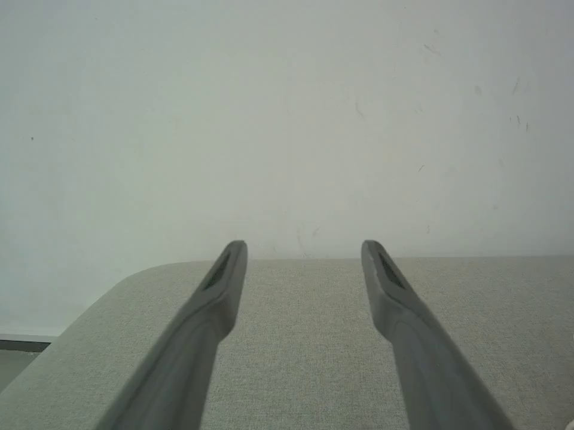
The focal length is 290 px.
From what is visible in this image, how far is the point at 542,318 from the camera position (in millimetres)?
265

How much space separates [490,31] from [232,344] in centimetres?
59.5

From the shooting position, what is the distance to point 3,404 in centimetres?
30.4

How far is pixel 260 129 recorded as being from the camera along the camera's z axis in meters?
0.538

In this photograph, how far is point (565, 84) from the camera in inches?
17.51

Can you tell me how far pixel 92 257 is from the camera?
699 millimetres

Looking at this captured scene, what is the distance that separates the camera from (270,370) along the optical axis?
10.77 inches

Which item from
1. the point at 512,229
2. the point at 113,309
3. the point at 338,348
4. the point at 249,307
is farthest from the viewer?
the point at 512,229

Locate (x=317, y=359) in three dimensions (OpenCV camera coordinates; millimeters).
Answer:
(28, 135, 274)

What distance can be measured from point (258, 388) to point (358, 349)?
96 millimetres

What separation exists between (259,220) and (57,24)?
0.489 m

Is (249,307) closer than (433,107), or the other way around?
(249,307)

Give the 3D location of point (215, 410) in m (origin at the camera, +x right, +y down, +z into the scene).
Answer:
(-0.059, 0.162, 0.249)

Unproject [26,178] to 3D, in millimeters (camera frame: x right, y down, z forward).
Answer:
(-531, -75, 625)

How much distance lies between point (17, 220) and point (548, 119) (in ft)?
3.587

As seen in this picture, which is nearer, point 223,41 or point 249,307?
point 249,307

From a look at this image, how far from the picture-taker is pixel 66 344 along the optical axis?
14.60 inches

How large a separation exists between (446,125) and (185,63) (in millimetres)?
470

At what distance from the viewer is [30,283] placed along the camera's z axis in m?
0.746

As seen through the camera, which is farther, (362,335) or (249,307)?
(249,307)

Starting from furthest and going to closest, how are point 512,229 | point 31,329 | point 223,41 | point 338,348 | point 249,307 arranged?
1. point 31,329
2. point 512,229
3. point 223,41
4. point 249,307
5. point 338,348

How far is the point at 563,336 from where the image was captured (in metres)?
0.240

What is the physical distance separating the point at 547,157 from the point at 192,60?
2.196ft
